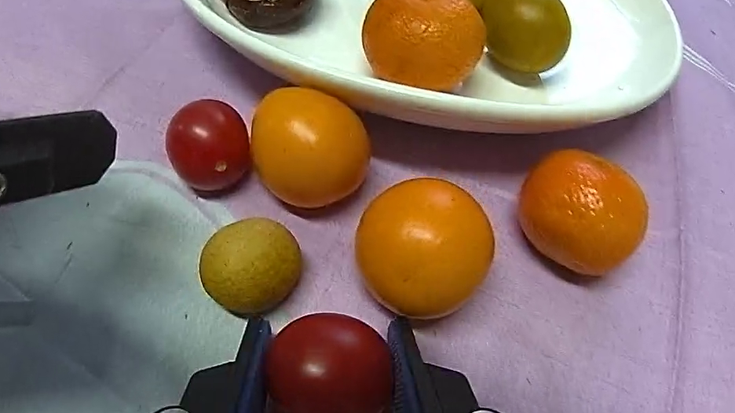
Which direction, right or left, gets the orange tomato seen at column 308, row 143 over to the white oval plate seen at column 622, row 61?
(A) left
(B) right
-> (B) right
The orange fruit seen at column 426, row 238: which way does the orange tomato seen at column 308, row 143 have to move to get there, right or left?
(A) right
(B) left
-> (A) right
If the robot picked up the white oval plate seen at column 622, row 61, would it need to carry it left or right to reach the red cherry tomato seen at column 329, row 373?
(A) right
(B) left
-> (B) left
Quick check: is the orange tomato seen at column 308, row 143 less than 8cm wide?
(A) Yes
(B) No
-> (A) Yes
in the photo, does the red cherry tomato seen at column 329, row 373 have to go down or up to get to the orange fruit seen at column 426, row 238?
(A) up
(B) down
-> (A) up
